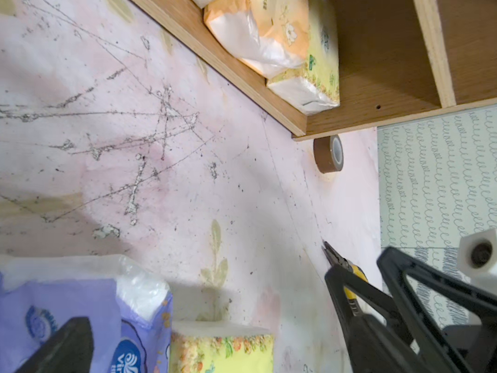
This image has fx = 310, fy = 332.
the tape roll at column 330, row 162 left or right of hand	right
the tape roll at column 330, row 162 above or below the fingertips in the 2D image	above
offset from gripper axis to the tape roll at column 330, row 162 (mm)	158 right, 122 down
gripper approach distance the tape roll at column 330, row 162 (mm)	335
